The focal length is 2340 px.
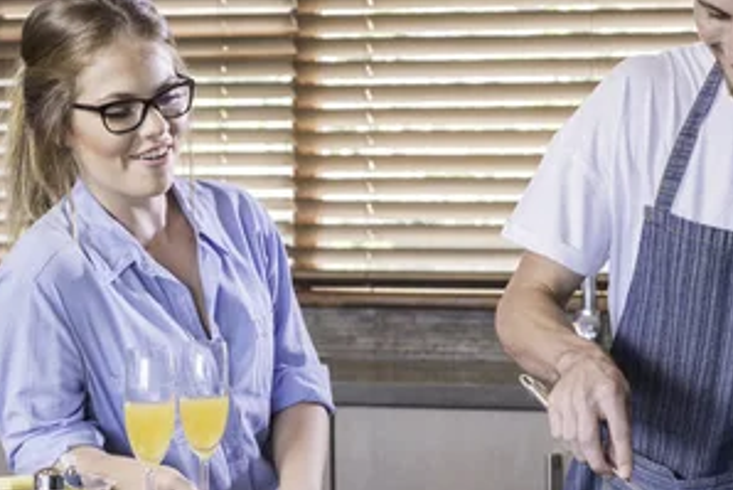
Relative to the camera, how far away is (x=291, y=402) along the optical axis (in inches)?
126

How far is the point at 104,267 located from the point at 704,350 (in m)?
0.77

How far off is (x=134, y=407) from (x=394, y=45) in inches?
106

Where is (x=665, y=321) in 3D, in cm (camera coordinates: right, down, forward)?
(38, 10, 298)

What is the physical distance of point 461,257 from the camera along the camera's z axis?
16.5 ft

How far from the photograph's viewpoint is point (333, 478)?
453 centimetres

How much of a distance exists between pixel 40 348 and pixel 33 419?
0.29 feet

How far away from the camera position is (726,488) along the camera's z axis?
9.43ft

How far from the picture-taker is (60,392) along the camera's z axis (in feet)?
9.55

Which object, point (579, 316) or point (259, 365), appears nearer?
point (259, 365)

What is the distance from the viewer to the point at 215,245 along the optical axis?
10.3ft

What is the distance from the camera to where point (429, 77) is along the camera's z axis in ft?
16.5

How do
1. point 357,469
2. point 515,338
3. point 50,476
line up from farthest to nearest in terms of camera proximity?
point 357,469, point 515,338, point 50,476

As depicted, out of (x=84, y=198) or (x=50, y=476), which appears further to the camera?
(x=84, y=198)

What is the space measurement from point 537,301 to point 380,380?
157 centimetres

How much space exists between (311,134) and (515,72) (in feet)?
1.59

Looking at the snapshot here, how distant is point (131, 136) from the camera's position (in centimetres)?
297

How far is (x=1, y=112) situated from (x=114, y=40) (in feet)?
7.71

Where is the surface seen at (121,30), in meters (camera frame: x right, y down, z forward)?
(-0.31, -0.27, 3.01)

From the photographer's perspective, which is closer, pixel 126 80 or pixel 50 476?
pixel 50 476

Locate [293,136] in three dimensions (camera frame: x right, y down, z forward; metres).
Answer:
(-0.16, -0.24, 5.14)

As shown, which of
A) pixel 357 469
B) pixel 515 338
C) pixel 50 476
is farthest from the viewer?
pixel 357 469

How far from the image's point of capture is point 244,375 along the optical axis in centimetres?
312
